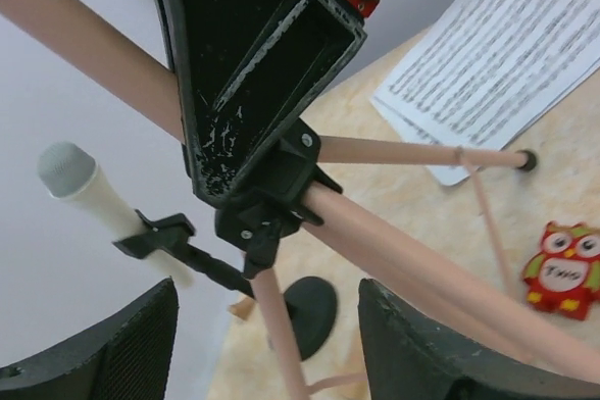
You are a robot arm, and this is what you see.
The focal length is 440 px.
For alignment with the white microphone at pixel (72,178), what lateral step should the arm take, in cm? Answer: Left 16.5 centimetres
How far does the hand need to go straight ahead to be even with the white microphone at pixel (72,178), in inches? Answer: ~7.6 inches
